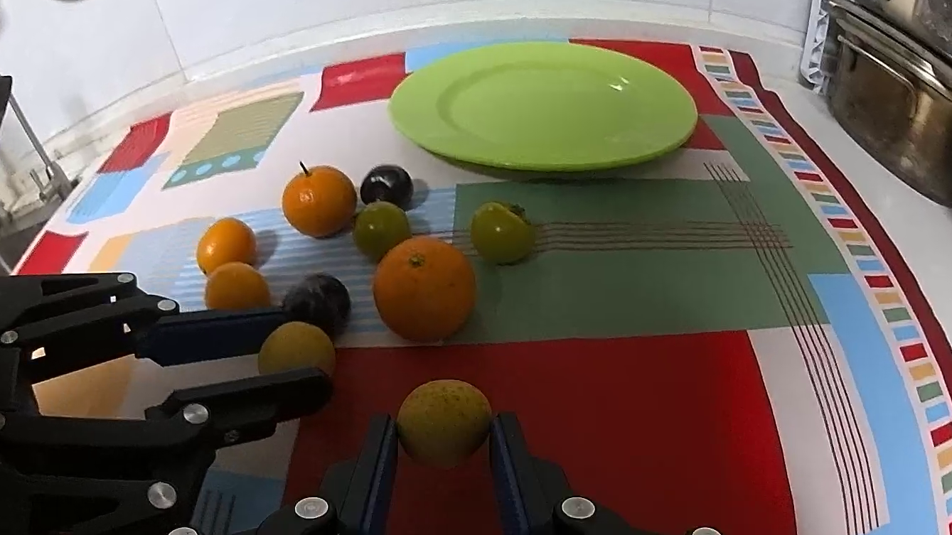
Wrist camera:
Q1. Is the measured width of the orange near (x=426, y=282) below 0.7 in? Answer yes or no.
A1. no

Q2. As the image shows it, is the dark fruit near (x=320, y=298) left or right of the green plate near (x=505, y=105)?
A2. left

Q3. What depth direction, closer to the camera or farther from it, takes the dark fruit near (x=320, y=298) to the green plate near (x=505, y=105)?
A3. farther

